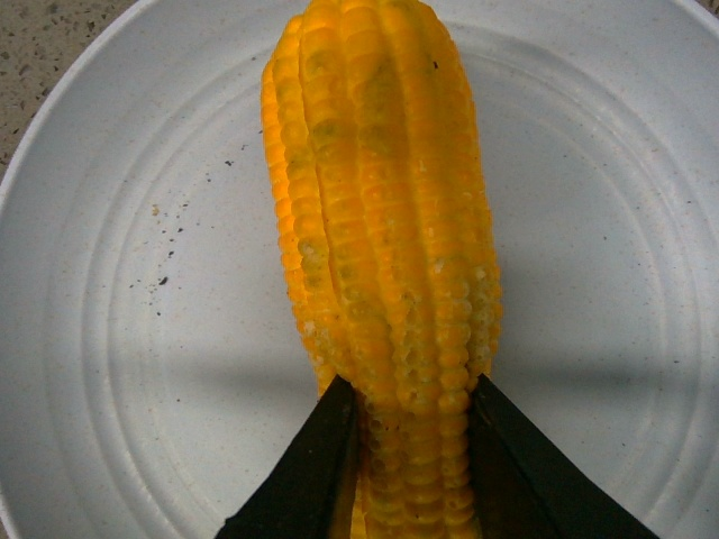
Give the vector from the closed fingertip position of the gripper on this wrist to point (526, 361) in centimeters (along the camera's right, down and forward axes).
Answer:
(4.0, 0.2, 2.9)

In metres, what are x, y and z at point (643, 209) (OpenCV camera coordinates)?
(0.081, -0.019, 0.127)

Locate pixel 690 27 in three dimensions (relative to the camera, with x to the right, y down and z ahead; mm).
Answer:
(80, -60, 107)

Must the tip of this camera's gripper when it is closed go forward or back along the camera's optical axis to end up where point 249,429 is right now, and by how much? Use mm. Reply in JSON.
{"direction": "forward", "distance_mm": 33}

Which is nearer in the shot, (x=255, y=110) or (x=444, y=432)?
(x=444, y=432)

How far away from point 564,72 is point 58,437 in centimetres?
17.5

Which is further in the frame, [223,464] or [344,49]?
[223,464]

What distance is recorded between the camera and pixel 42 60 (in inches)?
5.62

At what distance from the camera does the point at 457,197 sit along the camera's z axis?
0.272ft

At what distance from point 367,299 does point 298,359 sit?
5.8 centimetres

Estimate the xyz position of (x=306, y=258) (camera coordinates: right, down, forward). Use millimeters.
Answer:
(-11, -3, 88)

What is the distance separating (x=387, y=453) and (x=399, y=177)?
5.2 centimetres

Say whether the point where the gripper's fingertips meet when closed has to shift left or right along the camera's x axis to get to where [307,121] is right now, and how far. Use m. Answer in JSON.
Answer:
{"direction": "left", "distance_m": 0.018}

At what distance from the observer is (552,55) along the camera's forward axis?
4.84 inches

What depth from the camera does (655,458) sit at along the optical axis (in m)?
0.126

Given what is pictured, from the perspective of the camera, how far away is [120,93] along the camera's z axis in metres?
0.116

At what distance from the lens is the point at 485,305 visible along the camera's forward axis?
8.7 centimetres

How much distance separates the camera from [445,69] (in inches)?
3.32

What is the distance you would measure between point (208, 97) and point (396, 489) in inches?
4.44

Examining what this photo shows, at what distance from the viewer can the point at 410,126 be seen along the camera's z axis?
0.267 ft

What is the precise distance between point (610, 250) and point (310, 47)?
0.326 ft

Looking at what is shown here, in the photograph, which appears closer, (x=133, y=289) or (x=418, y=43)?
(x=418, y=43)

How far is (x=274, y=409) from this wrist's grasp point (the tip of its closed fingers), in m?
0.050

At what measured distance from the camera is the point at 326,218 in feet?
0.276

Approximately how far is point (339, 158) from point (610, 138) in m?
0.088
